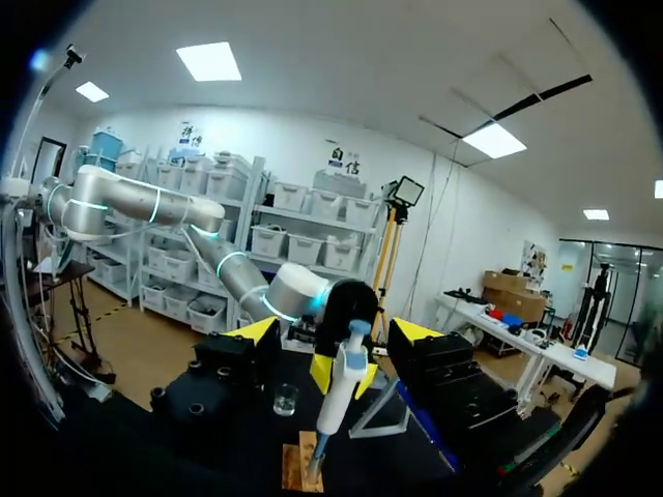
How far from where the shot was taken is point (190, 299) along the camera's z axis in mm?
1761

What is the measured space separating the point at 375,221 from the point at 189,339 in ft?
7.070

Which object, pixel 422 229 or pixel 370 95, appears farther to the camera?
pixel 422 229

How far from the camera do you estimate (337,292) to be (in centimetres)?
26.5

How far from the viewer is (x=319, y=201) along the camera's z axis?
188.2 cm

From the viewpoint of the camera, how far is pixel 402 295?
2586 mm

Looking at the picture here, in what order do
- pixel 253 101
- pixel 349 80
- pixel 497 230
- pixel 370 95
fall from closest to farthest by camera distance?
1. pixel 349 80
2. pixel 370 95
3. pixel 253 101
4. pixel 497 230

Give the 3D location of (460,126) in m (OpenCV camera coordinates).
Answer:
(1.313, -1.218, 1.799)

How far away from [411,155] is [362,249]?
1385 millimetres

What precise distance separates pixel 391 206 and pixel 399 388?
161.1cm

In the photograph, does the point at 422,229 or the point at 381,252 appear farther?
the point at 422,229

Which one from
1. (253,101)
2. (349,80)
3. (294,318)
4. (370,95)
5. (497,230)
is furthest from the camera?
(497,230)

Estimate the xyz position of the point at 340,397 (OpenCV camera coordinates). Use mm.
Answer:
(4, 134, 155)

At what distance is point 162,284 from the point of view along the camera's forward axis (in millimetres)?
1816

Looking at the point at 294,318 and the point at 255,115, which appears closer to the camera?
the point at 294,318

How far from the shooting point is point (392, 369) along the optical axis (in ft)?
6.496

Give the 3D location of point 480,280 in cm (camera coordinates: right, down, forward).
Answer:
(223.1, 58.6, 282.0)

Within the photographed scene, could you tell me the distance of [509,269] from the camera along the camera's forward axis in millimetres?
2830

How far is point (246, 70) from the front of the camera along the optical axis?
149.5 centimetres

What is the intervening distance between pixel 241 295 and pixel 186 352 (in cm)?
168.1

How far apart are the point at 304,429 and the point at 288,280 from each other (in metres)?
0.411

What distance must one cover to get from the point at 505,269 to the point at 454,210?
1.525 metres

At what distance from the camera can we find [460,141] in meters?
2.089
